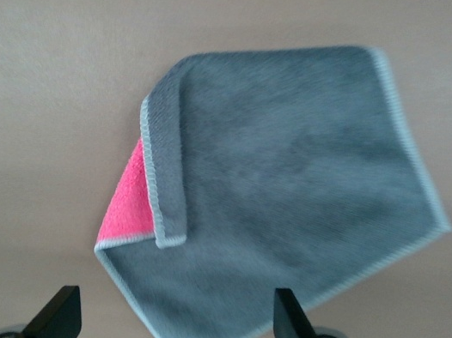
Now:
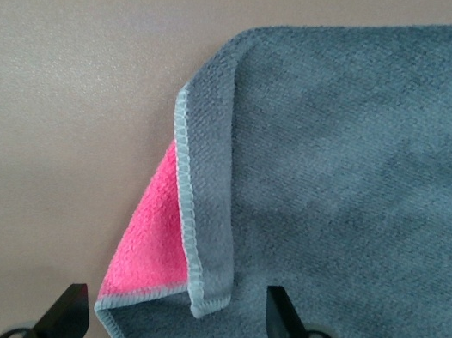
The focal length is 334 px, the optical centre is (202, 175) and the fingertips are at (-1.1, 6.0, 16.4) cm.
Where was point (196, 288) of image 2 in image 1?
[159, 230]
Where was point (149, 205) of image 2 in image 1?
[128, 178]
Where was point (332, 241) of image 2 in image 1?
[257, 199]
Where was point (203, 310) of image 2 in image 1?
[164, 244]
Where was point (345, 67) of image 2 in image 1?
[255, 78]
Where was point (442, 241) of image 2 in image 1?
[334, 196]
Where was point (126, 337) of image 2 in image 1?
[117, 270]
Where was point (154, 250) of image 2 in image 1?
[132, 208]
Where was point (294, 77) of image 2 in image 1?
[222, 86]
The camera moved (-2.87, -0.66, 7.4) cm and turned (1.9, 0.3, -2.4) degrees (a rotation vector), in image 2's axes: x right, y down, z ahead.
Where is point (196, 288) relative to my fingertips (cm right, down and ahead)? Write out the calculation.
Same point in image 1: (159, 230)
Lens distortion: small
Corrected for the turn = (159, 230) rotated by (-1.9, -0.3, 2.4) degrees = (154, 240)
Disparity in y = 240 − 288 = -48 px
Pixels from centre = 240 − 175 = 65 px
Depth = (focal length × move down − pixels from centre × move ahead) / disparity = (334 × (-0.66) − 65 × 7.4) / (-48) = (-220.44 − 481) / (-48) = -701.44 / (-48) = 14.6 cm
Right of the camera = (x − centre x) × depth / focal length = (196 − 202) × 14.6 / 334 = -0.3 cm
Down from the camera = (y − centre y) × depth / focal length = (288 − 175) × 14.6 / 334 = 4.9 cm
Offset = (right, down, depth) − fingertips = (-0.3, 4.9, 14.6) − (-1.1, 6.0, 16.4) = (0.8, -1.1, -1.8) cm
Between the fingers? maybe
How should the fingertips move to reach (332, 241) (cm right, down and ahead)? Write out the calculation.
Same point in image 1: (257, 199)
Lens distortion: small
Corrected for the turn = (257, 199) rotated by (-1.9, -0.3, 2.4) degrees = (254, 212)
Disparity in x = 254 − 332 = -78 px
Pixels from centre = 254 − 202 = 52 px
Depth = (focal length × move right − pixels from centre × move ahead) / disparity = (334 × (-2.87) − 52 × 7.4) / (-78) = (-958.58 − 384.8) / (-78) = -1343.38 / (-78) = 17.2 cm
Right of the camera = (x − centre x) × depth / focal length = (332 − 202) × 17.2 / 334 = 6.7 cm
Down from the camera = (y − centre y) × depth / focal length = (241 − 175) × 17.2 / 334 = 3.4 cm
Offset = (right, down, depth) − fingertips = (6.7, 3.4, 17.2) − (-1.1, 6.0, 16.4) = (7.8, -2.6, 0.8) cm
Between the fingers? no
